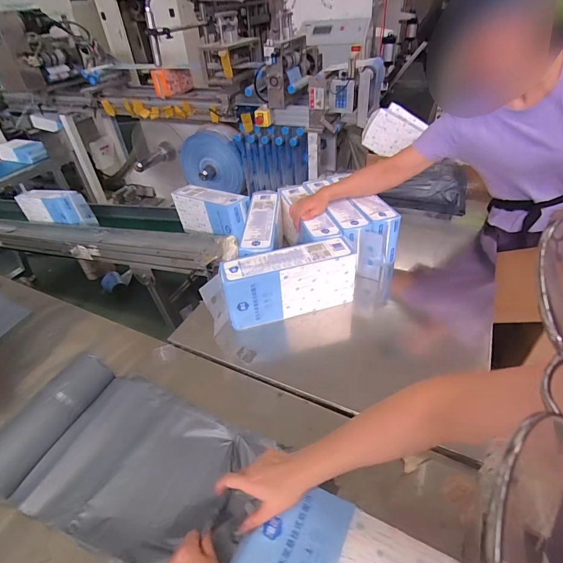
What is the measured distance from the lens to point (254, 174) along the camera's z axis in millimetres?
1967

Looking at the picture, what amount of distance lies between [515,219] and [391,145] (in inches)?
24.06

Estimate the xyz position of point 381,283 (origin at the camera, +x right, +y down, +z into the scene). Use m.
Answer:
(0.296, 0.007, 1.028)

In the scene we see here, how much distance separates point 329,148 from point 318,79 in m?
0.451

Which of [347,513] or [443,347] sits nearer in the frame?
[347,513]

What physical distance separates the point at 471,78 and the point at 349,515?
3.807 feet

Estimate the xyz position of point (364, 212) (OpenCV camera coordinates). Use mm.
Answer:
(234, -197, 986)

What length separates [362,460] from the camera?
45.5cm

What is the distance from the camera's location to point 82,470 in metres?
0.610

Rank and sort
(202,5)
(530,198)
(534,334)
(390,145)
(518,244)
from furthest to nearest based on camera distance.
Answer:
(202,5), (390,145), (518,244), (530,198), (534,334)

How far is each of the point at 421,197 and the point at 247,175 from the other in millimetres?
1047

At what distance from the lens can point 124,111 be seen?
1.741 metres

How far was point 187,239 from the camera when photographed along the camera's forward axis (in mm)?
1117

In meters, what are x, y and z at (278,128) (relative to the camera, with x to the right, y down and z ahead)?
(-0.014, -0.758, 1.736)

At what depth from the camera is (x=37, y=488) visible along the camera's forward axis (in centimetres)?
58.8

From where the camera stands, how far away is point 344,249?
852 mm

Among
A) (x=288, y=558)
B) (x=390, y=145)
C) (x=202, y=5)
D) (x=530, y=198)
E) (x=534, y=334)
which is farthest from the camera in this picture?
(x=202, y=5)

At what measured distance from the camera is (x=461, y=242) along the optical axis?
119.8cm

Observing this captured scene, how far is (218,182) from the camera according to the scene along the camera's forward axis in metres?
2.017

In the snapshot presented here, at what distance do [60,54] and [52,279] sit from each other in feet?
3.748

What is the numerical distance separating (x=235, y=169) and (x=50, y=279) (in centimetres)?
121.4

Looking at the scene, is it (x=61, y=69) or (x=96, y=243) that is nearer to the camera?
(x=96, y=243)

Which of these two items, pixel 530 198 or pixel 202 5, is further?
pixel 202 5
